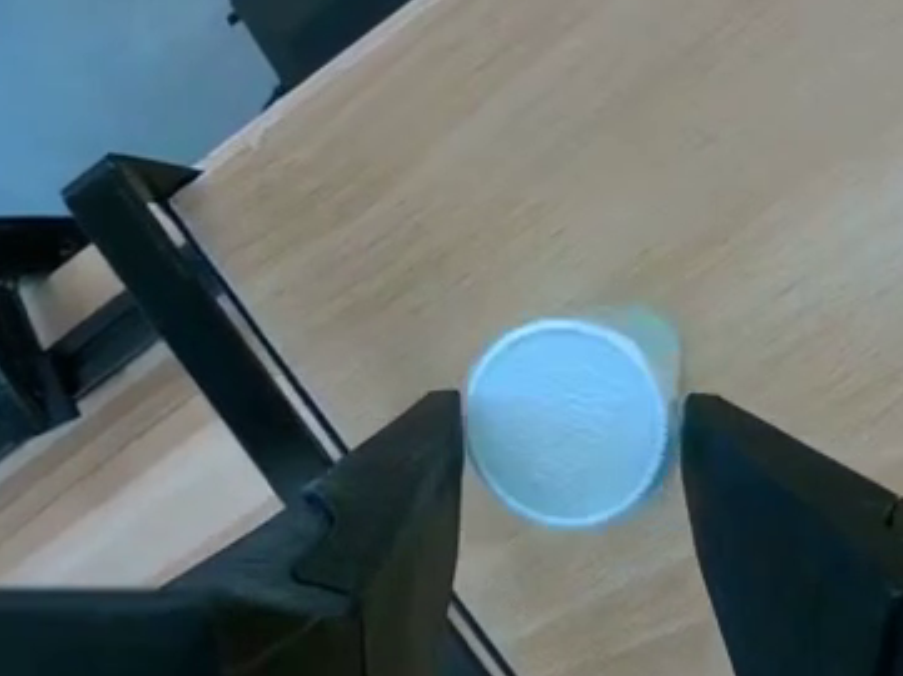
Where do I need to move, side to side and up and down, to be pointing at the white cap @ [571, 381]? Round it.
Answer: 0 cm to the left and 1 cm up
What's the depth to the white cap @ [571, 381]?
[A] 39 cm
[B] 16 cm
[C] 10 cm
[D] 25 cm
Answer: [C]
